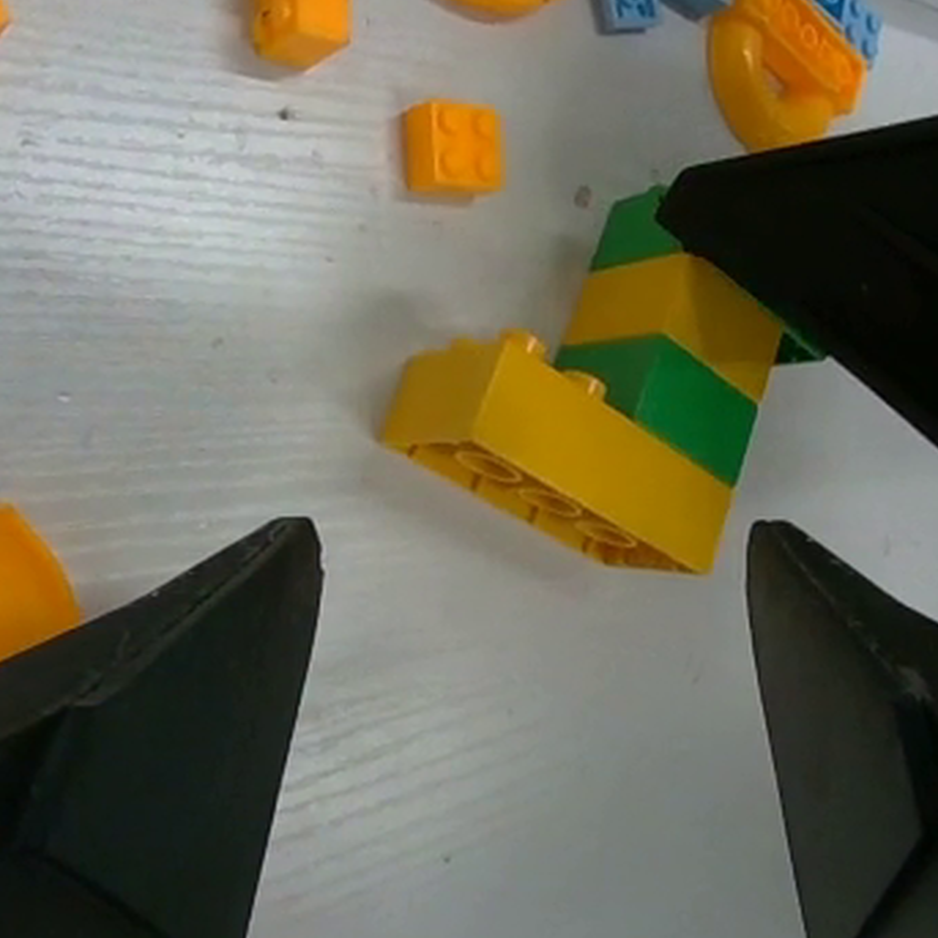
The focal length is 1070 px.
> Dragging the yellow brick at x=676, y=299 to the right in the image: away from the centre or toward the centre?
away from the centre
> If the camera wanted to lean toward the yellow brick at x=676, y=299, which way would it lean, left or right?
right
